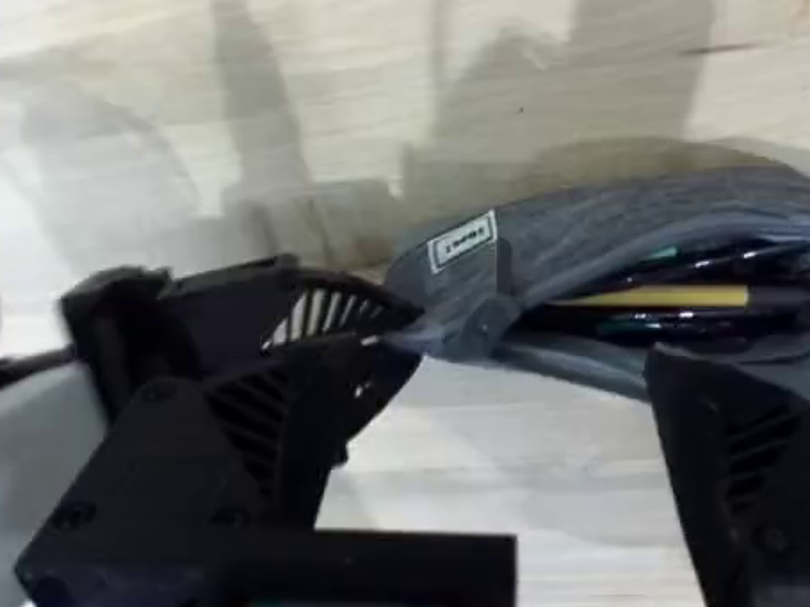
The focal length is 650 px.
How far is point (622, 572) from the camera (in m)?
0.435
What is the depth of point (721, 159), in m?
0.315
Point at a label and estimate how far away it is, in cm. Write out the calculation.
Pixel: (474, 234)
Endpoints: (429, 258), (496, 223)
Size in the image = sqrt((496 - 429)^2 + (258 - 223)^2) = 76 px
True size: about 3.6 cm
Distance = focal length * true size / size in the image = 650 * 3.6 / 76 = 30.8 cm
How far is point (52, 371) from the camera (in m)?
0.215
